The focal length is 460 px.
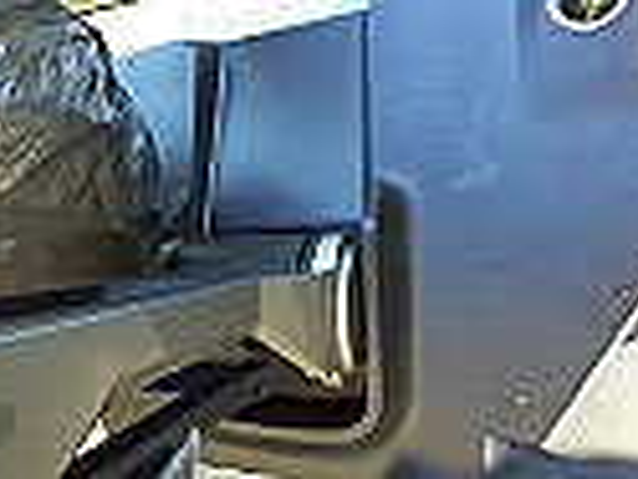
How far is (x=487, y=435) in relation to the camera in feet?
1.251

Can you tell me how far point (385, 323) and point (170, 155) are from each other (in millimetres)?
314

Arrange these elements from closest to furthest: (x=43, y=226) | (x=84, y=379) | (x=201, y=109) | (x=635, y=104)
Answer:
(x=84, y=379) → (x=43, y=226) → (x=635, y=104) → (x=201, y=109)

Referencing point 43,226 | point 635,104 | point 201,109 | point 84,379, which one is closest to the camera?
point 84,379

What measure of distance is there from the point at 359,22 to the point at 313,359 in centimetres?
33.5

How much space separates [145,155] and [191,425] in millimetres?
203

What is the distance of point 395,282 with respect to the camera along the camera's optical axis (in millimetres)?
377

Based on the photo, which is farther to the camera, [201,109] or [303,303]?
[201,109]

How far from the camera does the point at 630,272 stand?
0.375 meters

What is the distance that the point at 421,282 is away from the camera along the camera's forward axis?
414 millimetres

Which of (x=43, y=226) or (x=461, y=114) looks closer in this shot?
(x=43, y=226)

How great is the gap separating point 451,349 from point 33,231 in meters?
0.333

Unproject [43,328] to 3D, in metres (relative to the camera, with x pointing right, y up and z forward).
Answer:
(-0.090, -0.029, 0.143)

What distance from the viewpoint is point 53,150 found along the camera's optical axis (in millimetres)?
266

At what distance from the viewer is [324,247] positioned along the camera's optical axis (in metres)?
0.345

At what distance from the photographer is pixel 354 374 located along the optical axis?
1.186 ft

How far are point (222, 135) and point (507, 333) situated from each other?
358 millimetres

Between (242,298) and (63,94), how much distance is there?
17.0 centimetres

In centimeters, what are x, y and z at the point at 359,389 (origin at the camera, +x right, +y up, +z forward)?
(3.2, -12.2, 37.7)

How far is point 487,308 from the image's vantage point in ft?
1.318

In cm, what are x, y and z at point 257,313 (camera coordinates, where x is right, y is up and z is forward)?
(-3.5, -4.2, 25.8)

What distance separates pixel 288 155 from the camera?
1.601ft

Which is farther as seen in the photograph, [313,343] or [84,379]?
[313,343]
